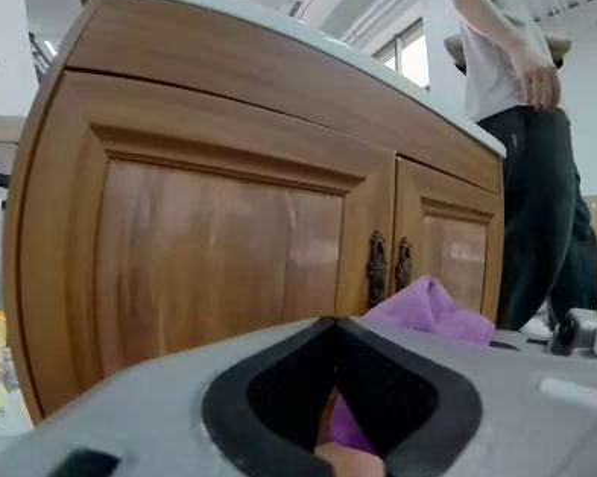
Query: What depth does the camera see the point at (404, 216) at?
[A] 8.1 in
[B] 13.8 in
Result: A
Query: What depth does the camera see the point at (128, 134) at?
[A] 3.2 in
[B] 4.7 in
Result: B
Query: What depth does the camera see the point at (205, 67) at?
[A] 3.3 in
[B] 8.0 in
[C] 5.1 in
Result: C
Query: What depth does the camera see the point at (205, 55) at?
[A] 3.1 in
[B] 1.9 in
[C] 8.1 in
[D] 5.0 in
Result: D
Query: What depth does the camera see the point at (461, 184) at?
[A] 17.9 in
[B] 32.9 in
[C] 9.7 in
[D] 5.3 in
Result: C
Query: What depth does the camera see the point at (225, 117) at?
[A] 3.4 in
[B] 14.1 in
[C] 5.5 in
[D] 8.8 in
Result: C
